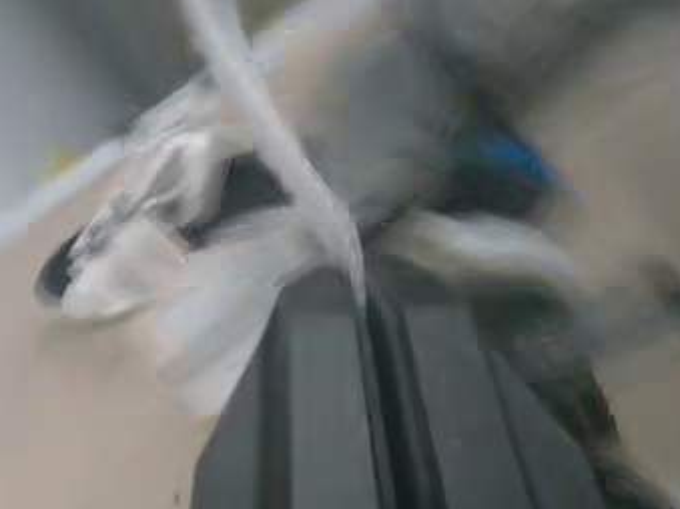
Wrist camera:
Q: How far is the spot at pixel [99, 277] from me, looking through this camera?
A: 507 millimetres
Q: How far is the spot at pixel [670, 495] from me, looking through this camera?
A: 216 millimetres
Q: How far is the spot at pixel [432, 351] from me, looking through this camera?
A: 72 millimetres
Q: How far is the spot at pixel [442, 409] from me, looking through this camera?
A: 67 millimetres
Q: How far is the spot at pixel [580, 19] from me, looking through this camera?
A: 210 millimetres
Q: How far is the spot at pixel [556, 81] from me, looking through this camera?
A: 218 millimetres
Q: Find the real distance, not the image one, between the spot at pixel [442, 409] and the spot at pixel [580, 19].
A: 170 millimetres
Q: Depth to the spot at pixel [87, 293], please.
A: 505 millimetres
